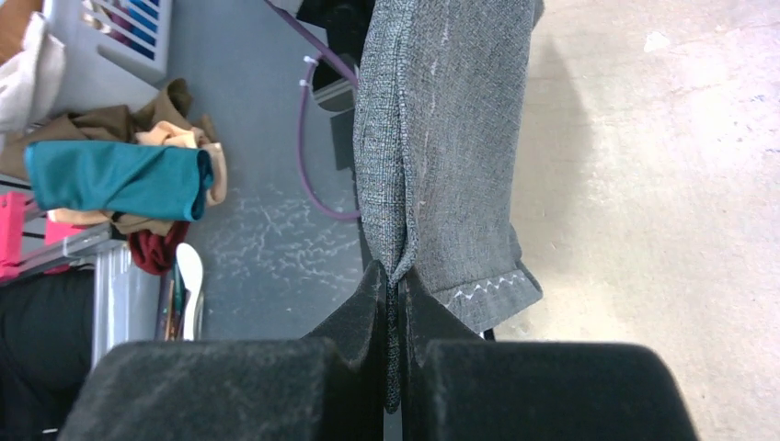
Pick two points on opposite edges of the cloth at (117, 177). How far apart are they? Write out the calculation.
Real span ≈ 8.9 cm
Edges: (115, 210), (120, 144)
Apparent span = √((120 - 115)² + (210 - 144)²) = 66 px
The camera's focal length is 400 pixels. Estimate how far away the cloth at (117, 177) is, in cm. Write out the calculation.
Distance from the camera = focal length · real span / apparent span = 400 · 8.9 / 66 = 53.9 cm
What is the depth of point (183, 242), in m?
0.53
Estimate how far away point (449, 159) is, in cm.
15.5
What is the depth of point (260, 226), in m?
0.48
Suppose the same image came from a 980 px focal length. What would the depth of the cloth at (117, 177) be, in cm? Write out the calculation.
Distance from the camera = focal length · real span / apparent span = 980 · 8.9 / 66 = 132.2 cm
